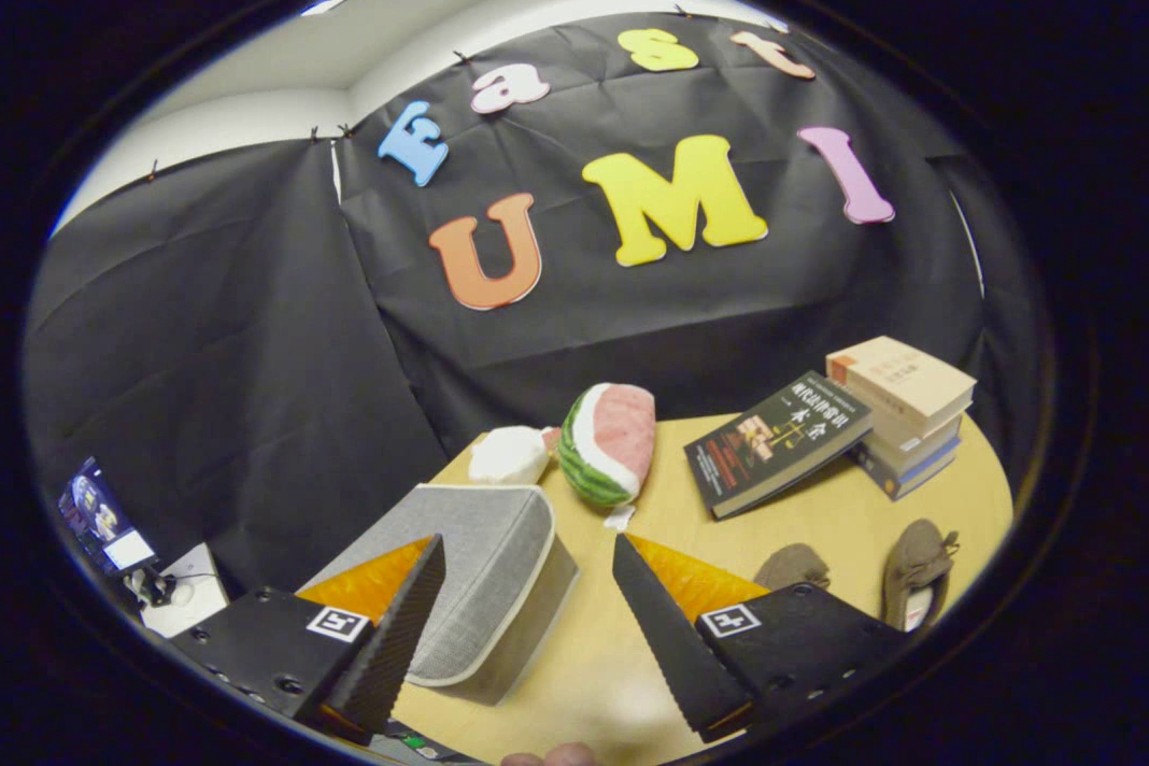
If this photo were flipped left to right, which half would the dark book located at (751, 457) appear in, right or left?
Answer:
Left
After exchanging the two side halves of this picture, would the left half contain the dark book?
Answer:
Yes
